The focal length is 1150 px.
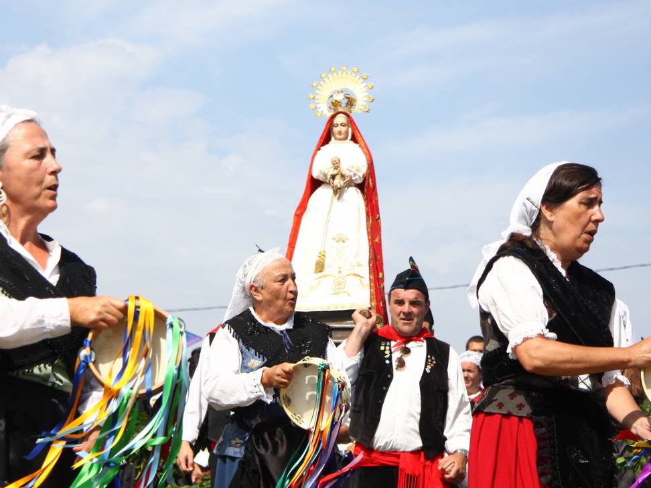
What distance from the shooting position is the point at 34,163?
3681mm

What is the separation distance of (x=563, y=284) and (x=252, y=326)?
6.68ft

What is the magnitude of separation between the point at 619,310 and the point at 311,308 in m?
7.62

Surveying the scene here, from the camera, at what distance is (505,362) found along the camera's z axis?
4293 millimetres

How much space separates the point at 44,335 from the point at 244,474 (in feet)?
8.00

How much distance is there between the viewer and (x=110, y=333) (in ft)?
12.0

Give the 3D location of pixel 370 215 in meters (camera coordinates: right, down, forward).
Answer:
(0.50, -0.32, 12.80)

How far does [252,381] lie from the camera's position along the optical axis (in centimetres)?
546

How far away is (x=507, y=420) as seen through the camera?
14.0 feet

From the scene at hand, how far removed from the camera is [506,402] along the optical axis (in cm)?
428

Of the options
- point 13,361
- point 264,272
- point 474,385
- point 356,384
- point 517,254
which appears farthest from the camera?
point 474,385

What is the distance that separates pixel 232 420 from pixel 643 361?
239cm

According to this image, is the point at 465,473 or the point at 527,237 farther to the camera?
the point at 465,473

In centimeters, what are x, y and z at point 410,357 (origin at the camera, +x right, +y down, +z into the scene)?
(53, 70, 714)

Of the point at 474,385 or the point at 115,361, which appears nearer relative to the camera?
the point at 115,361

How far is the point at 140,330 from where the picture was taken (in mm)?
3607

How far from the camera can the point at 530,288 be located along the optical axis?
4.18 metres

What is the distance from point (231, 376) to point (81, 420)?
2046 millimetres

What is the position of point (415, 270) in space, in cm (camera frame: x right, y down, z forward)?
(58, 17, 738)

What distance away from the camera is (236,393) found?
18.0ft

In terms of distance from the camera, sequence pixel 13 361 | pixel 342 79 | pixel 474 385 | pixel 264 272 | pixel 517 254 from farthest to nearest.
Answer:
pixel 342 79 → pixel 474 385 → pixel 264 272 → pixel 517 254 → pixel 13 361

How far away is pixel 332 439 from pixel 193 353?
3.46 metres

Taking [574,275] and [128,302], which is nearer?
[128,302]
